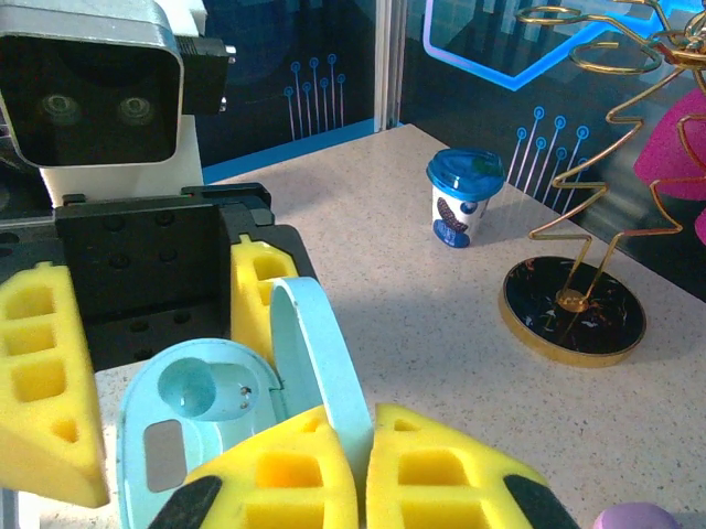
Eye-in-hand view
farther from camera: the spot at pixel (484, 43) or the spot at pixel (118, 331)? spot at pixel (484, 43)
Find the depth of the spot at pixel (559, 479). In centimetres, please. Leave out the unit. 36.9
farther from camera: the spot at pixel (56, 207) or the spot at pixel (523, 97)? spot at pixel (523, 97)
